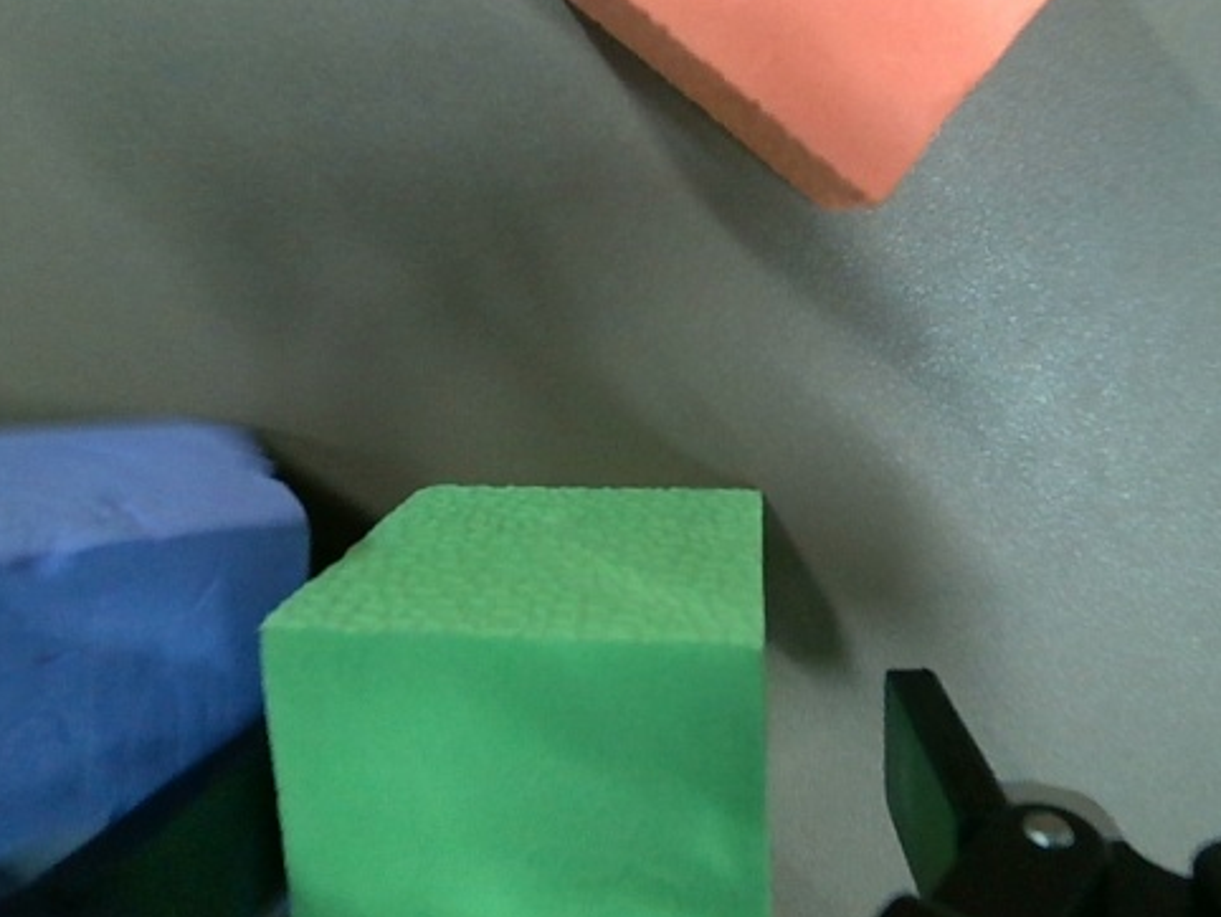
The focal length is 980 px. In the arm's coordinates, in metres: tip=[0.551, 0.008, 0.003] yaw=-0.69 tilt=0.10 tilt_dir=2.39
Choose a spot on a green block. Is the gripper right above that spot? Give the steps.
Green block: at (515, 692)
Going straight down, the gripper lands at: (599, 685)
Error right in the picture ≈ 0.000 m
Error up in the picture ≈ 0.026 m
Picture right, in the arm's axes = (cos(yaw), sin(yaw)) = (cos(-0.69), sin(-0.69)) = (0.771, -0.637)
Picture up, in the arm's axes = (-sin(yaw), cos(yaw)) = (0.637, 0.771)
Move = error right · picture right + error up · picture up = 0.000 · (0.771, -0.637) + 0.026 · (0.637, 0.771) = (0.017, 0.020) m
Target = tip + move = (0.551, 0.008) + (0.017, 0.020) = (0.568, 0.028) m
Length of the move = √(0.017² + 0.020²) = 0.026 m
Lined up (within 0.02 m)? 0.026 ≥ 0.02, so no
